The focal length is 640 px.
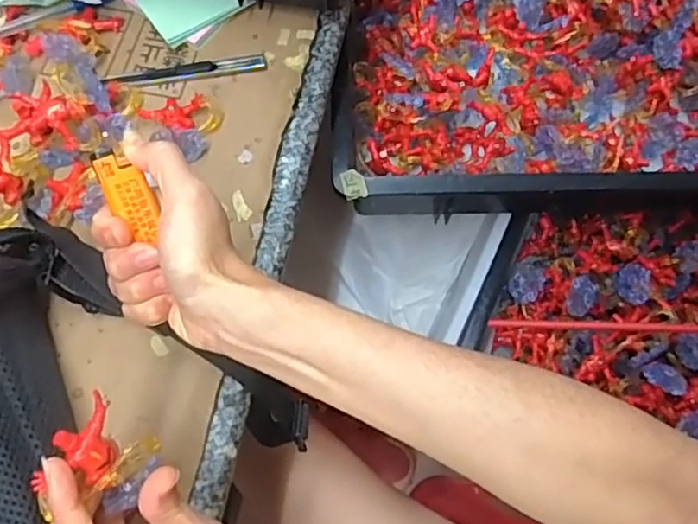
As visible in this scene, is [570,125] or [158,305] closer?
[158,305]

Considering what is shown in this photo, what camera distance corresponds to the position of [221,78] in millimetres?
484

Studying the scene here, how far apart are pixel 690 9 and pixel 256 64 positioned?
1.463ft

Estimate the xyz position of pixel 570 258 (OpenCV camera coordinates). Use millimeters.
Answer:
(219, -5, 614)

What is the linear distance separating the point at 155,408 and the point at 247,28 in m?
0.290

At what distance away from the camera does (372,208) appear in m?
0.596

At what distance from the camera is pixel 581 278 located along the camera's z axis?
0.594 metres

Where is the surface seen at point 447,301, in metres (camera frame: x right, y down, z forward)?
(0.109, 0.041, 0.683)

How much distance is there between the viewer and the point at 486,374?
1.031 feet

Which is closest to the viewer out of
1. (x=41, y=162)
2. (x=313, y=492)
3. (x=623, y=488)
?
(x=623, y=488)

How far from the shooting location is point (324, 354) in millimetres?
316

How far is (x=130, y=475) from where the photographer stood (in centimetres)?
34.1

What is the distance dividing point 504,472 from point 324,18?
37.5 cm

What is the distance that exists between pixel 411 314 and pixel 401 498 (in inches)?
7.29

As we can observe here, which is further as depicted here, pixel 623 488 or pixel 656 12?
pixel 656 12

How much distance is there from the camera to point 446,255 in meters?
0.691

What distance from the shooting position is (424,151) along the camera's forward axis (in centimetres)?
58.8

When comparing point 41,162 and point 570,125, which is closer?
point 41,162

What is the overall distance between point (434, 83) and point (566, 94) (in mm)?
131

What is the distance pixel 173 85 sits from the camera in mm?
485

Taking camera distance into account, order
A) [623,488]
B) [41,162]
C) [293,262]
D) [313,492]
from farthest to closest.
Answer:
[293,262] → [313,492] → [41,162] → [623,488]

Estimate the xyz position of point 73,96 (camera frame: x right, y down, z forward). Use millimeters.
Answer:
(-183, -112, 435)

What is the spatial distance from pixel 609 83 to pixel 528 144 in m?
0.108
